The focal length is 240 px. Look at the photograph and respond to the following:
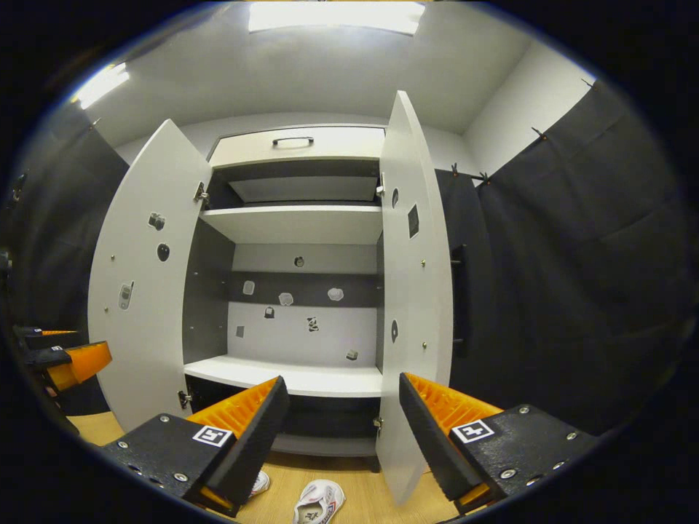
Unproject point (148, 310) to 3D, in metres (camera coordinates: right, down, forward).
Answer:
(-0.401, 0.107, 0.328)

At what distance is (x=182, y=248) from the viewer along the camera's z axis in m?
0.467

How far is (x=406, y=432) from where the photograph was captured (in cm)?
23.5

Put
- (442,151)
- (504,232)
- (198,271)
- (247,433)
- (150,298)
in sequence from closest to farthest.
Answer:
1. (247,433)
2. (150,298)
3. (198,271)
4. (504,232)
5. (442,151)

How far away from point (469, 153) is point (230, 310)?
2.617m

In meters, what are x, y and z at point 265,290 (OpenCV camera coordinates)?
(-0.303, 0.117, 0.796)

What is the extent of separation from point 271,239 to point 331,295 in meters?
0.313

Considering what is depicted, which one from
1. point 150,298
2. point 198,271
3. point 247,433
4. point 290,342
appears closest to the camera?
point 247,433

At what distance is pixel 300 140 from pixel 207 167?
11.74 inches

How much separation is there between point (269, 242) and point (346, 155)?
46.3 centimetres

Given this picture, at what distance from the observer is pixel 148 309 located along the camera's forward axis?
325 millimetres

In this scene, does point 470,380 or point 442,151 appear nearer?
point 470,380

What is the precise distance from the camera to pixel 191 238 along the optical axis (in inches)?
19.97

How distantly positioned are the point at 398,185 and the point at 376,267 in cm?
47.7

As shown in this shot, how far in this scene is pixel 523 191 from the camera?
0.870 metres

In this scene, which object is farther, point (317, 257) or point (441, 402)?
point (317, 257)

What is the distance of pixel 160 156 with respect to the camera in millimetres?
326

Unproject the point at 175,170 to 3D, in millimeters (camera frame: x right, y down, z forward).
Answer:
(-406, -251, 397)

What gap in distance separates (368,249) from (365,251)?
13 millimetres

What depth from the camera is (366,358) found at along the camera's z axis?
0.738 metres

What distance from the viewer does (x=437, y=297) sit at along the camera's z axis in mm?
218

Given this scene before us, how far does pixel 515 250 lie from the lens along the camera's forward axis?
35.66 inches
